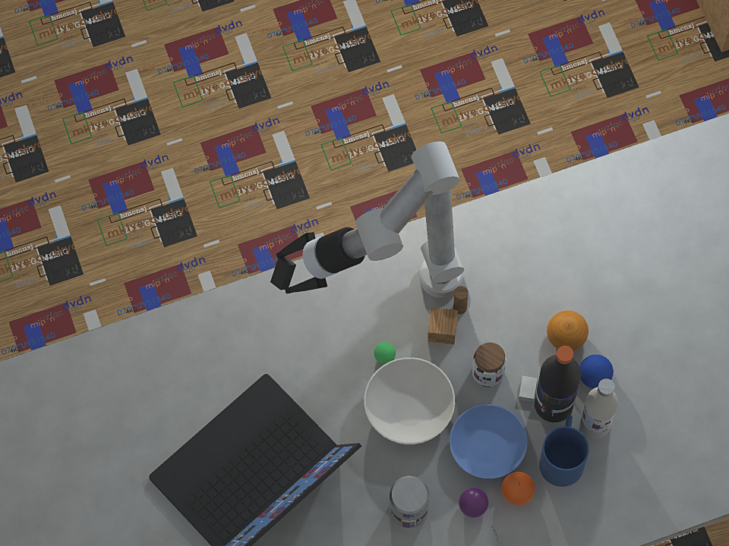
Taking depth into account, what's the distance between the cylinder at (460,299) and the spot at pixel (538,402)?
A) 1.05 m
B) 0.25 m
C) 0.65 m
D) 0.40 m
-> B
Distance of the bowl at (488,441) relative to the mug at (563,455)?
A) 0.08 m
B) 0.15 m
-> B
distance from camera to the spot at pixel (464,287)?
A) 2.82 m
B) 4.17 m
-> B
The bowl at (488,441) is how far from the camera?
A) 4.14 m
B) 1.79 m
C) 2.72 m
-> A
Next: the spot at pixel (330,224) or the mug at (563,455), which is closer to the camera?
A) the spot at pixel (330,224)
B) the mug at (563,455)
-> B
